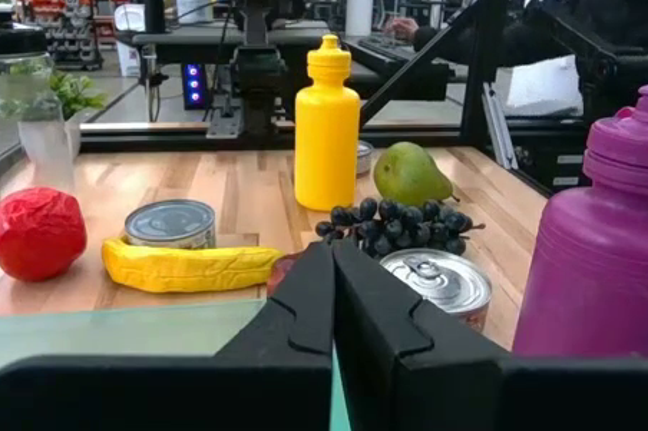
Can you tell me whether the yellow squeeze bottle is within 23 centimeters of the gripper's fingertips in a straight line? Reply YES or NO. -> NO
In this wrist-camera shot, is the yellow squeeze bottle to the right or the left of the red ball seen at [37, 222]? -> right
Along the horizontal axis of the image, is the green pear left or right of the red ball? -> right
